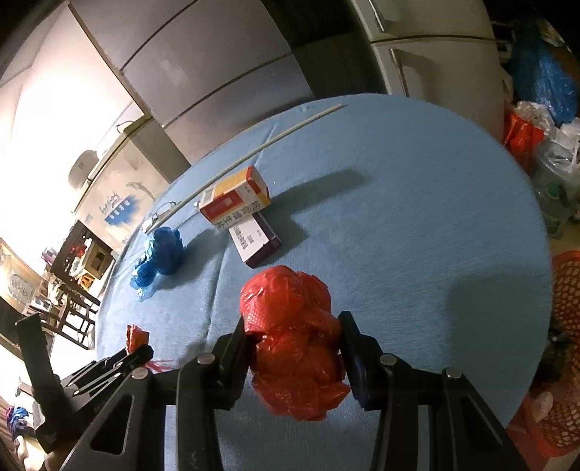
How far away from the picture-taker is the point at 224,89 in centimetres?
63.1

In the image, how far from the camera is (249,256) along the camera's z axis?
246 mm

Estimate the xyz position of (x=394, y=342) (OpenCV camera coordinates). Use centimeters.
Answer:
(7.5, 7.5, 14.0)

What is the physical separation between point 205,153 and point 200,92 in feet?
0.853

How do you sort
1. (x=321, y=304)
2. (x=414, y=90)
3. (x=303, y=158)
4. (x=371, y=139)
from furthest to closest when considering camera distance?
(x=414, y=90) > (x=303, y=158) > (x=371, y=139) > (x=321, y=304)

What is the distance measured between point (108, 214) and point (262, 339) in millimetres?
1679

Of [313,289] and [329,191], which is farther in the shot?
[329,191]

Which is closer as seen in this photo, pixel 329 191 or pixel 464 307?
pixel 464 307

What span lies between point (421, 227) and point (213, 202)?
0.760 ft

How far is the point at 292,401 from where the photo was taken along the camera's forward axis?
0.071 meters

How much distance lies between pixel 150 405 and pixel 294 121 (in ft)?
1.937

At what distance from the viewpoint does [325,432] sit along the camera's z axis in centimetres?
11.6

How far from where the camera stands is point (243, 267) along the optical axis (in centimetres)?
26.1

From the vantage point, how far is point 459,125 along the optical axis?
0.846 ft

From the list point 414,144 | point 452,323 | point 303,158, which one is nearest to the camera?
point 452,323

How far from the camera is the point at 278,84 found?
617 millimetres

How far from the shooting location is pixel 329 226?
0.241 meters

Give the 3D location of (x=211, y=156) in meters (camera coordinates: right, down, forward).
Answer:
(-0.237, -0.244, 0.645)

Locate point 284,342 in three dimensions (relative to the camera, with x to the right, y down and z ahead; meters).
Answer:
(-0.002, 0.041, 0.081)

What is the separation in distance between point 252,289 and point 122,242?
184.7cm

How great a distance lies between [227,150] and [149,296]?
445 mm

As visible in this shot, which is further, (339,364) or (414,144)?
(414,144)

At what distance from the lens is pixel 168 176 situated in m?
1.029
